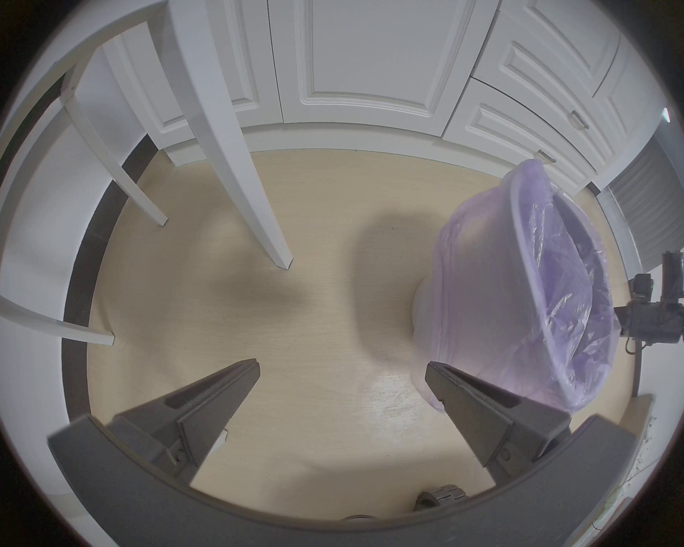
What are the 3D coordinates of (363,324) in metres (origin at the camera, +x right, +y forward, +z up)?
(0.038, 0.306, -0.086)

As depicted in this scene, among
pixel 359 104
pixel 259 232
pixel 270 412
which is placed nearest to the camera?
pixel 259 232

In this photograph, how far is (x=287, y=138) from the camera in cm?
40.9

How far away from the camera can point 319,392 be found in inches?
10.40

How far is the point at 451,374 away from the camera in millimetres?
72

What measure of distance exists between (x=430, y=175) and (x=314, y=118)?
1.115ft

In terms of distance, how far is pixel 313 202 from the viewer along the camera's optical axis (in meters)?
0.385

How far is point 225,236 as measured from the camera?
347 millimetres

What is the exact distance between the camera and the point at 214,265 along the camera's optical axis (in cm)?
32.4

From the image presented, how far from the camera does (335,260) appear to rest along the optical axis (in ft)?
1.125

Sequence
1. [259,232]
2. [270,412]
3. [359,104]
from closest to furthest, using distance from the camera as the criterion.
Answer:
[259,232], [270,412], [359,104]

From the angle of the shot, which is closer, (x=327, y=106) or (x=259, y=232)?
(x=259, y=232)

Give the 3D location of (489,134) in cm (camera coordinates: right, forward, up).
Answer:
(40.3, 33.9, 38.2)

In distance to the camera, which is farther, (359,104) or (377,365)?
(359,104)

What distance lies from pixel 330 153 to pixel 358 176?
0.382ft

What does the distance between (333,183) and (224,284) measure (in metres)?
0.324

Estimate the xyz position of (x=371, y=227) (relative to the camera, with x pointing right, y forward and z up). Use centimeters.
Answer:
(6.1, 37.2, 9.6)

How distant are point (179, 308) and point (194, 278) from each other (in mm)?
70

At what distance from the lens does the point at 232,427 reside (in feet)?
0.753

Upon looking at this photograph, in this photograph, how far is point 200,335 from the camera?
278 millimetres

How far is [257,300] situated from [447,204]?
0.488m

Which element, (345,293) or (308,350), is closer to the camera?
(308,350)

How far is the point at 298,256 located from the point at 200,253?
21.9 cm
